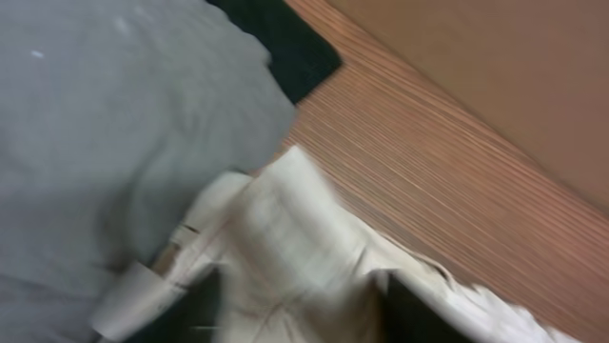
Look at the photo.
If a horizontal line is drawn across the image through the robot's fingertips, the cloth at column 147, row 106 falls above it.
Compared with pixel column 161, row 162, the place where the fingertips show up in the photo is lower.
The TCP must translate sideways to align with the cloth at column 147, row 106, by 105 mm to the left.
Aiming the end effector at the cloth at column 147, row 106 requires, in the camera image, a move up.
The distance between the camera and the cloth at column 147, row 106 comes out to 203 mm.
